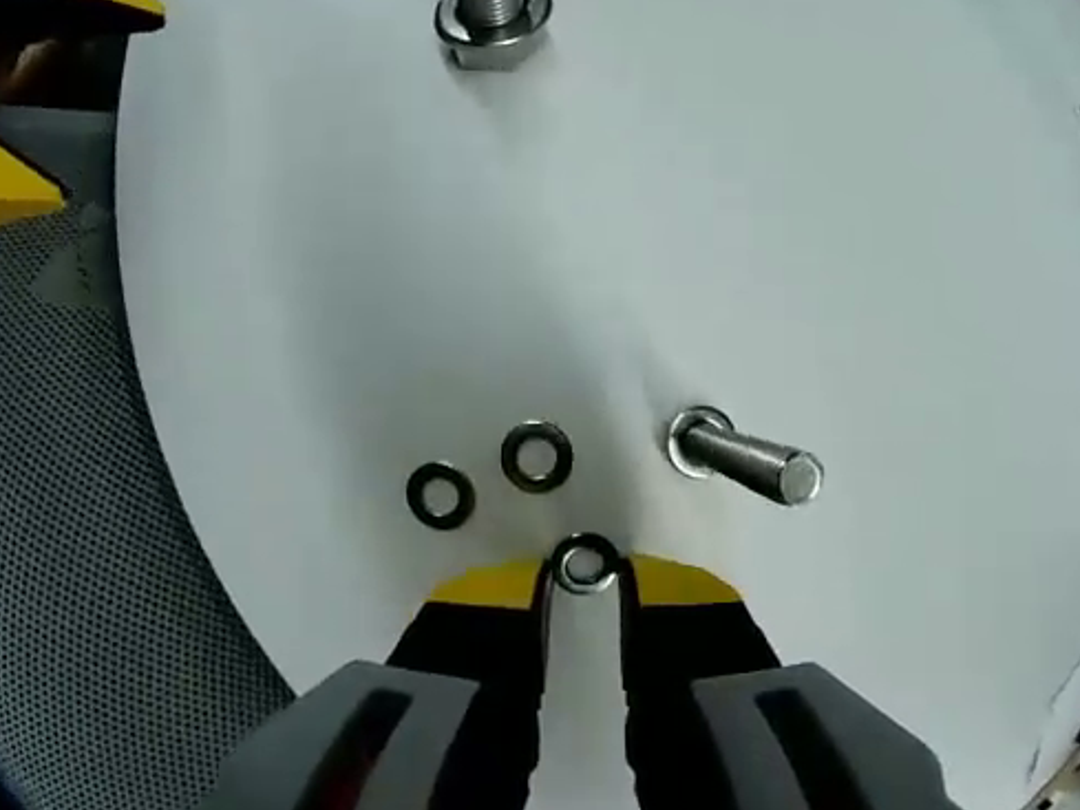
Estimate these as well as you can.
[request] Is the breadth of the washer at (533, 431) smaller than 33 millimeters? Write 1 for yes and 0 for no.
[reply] 1
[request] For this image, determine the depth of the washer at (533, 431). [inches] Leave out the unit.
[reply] 4.9
